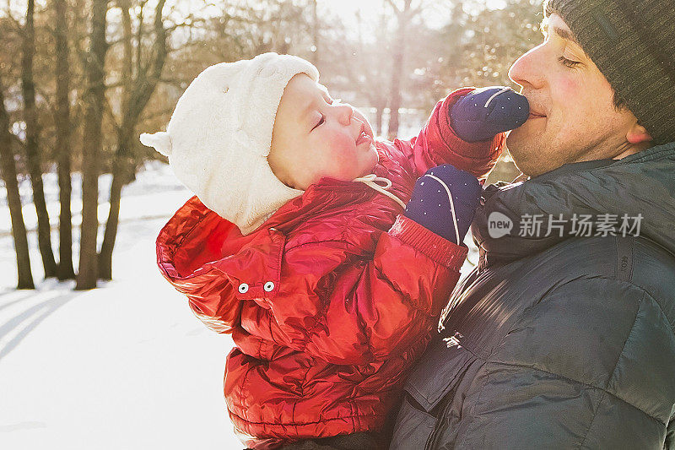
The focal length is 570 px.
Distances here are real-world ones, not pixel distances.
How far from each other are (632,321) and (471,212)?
1.54 feet

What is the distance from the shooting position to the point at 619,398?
111cm

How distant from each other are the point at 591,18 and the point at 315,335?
1.08 metres

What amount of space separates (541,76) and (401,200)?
551 millimetres

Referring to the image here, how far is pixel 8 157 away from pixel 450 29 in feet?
27.3

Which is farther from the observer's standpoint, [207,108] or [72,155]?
[72,155]

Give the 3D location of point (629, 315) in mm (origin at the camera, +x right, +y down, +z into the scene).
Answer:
(585, 181, 1140)

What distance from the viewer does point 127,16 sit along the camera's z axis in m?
9.98

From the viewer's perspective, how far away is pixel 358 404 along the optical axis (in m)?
1.60

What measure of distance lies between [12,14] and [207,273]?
31.5 ft

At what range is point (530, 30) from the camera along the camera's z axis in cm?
592

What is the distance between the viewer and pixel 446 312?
1.70 m

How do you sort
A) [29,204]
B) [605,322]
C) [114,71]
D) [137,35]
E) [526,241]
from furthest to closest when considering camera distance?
1. [29,204]
2. [114,71]
3. [137,35]
4. [526,241]
5. [605,322]

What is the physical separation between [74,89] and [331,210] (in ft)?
31.0

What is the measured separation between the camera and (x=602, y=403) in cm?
111

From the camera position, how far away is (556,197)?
1356mm

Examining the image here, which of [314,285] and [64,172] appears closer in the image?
[314,285]

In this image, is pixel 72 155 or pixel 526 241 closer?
pixel 526 241

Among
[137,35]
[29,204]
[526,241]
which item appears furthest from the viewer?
[29,204]

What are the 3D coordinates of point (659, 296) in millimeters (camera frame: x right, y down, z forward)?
(661, 147, 1167)

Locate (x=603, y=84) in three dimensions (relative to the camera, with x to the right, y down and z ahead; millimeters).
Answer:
(693, -365, 1479)

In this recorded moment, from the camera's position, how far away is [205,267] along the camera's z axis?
63.6 inches

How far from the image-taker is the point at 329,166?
1778mm
